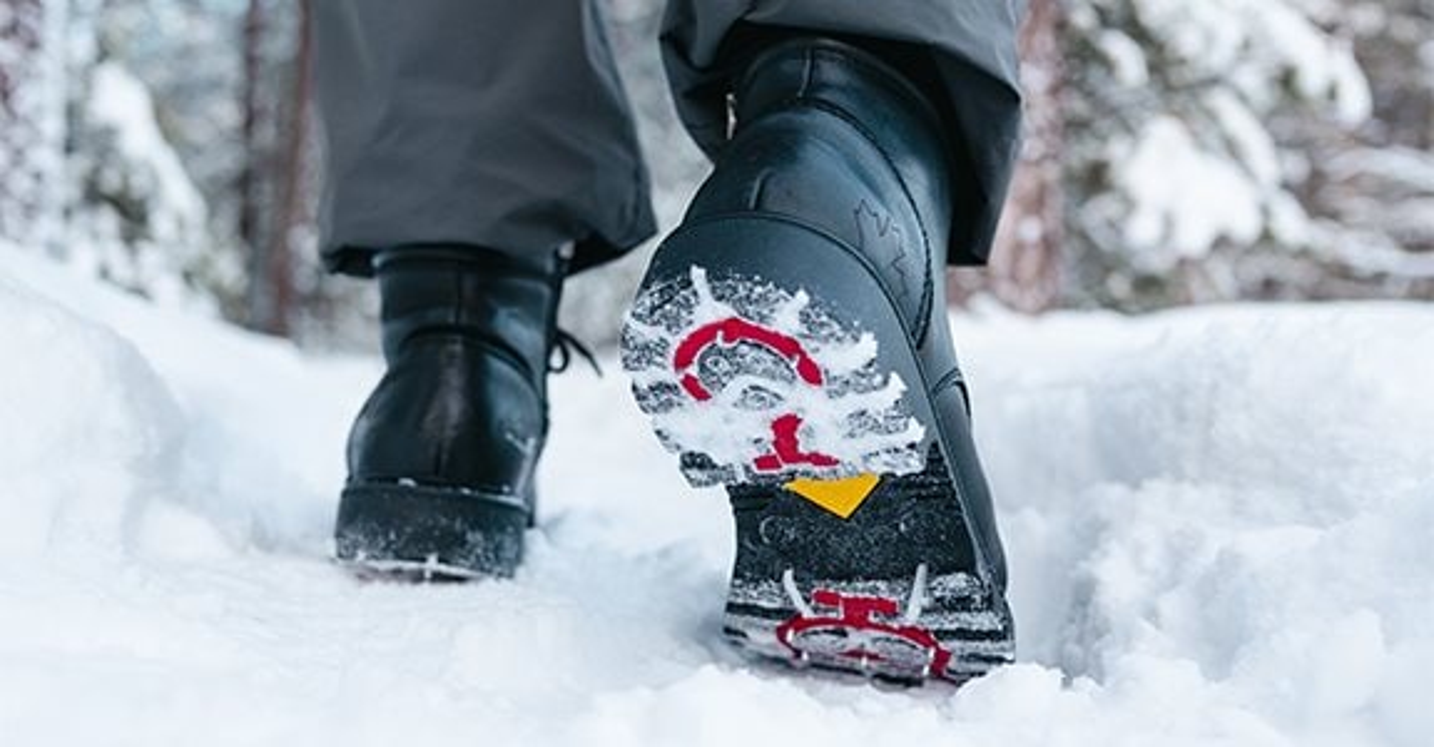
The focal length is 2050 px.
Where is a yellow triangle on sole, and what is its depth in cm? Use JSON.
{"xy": [837, 491], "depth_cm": 63.5}
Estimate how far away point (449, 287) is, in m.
0.800
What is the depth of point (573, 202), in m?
0.825
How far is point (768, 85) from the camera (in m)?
0.684
